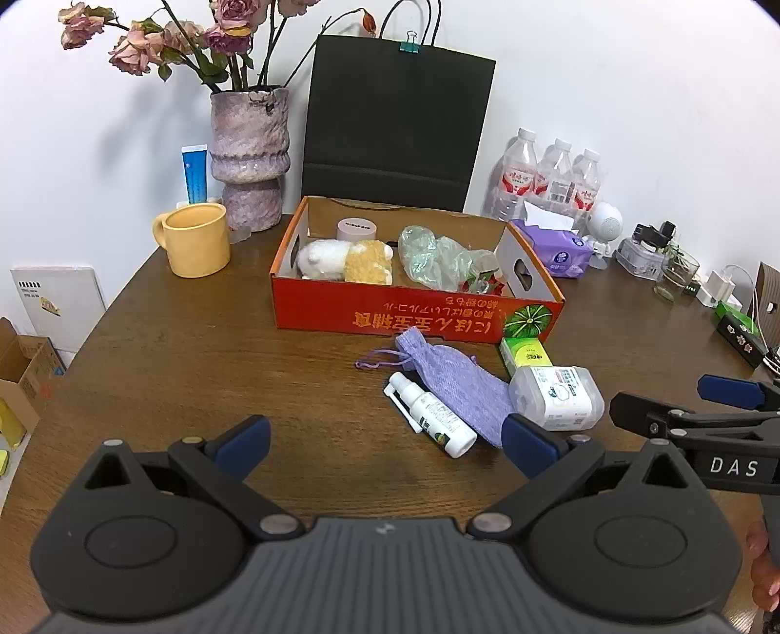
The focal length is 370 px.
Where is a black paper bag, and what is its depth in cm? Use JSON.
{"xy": [395, 127], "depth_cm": 45.6}
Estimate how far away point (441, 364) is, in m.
0.321
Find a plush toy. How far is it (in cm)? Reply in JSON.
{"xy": [346, 261], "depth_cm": 42.8}
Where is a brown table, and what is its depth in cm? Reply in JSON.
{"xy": [195, 371], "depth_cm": 32.8}
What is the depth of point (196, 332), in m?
0.369
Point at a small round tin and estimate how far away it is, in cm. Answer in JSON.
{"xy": [357, 228], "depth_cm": 48.9}
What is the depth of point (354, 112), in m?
0.442
